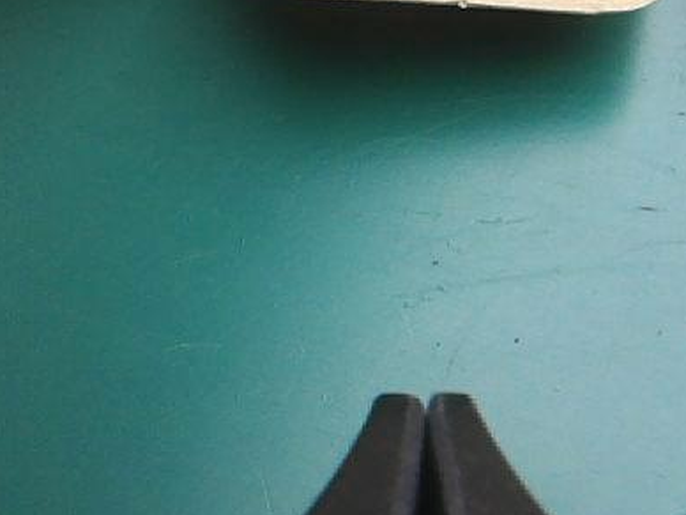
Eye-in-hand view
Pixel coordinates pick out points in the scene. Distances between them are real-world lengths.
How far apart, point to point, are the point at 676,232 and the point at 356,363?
10.1cm
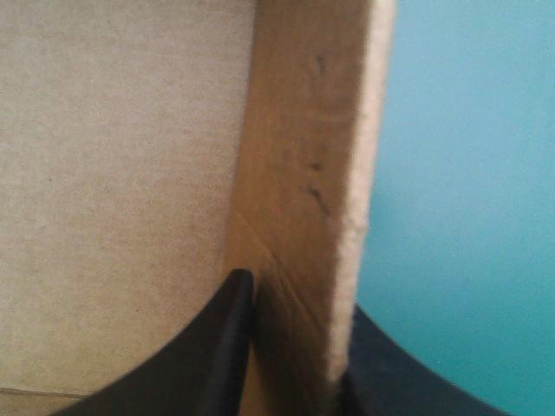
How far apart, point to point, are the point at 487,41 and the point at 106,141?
15.9cm
